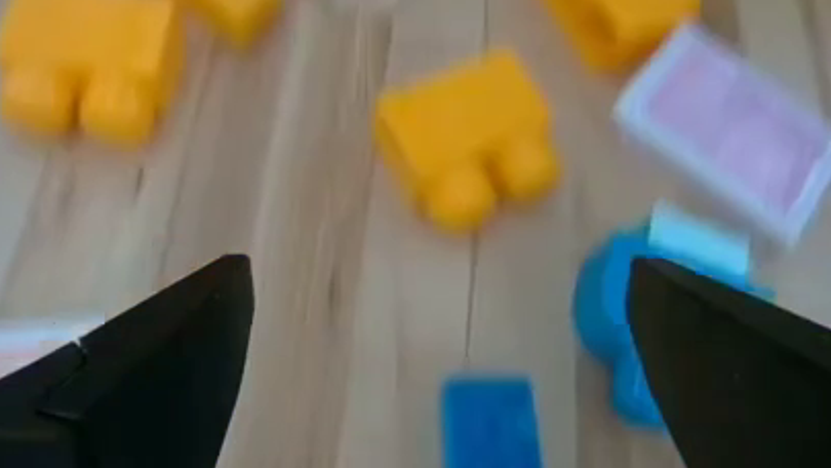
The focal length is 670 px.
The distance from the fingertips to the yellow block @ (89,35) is 20.8 cm.
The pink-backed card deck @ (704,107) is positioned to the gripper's right.
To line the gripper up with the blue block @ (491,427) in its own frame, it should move 2.6 cm to the right and 10.7 cm down.
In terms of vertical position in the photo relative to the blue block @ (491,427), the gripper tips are further up.
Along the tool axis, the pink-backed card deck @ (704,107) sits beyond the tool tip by 18.9 cm.
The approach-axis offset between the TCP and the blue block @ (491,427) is 9.1 cm.
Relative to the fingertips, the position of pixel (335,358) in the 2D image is lower.
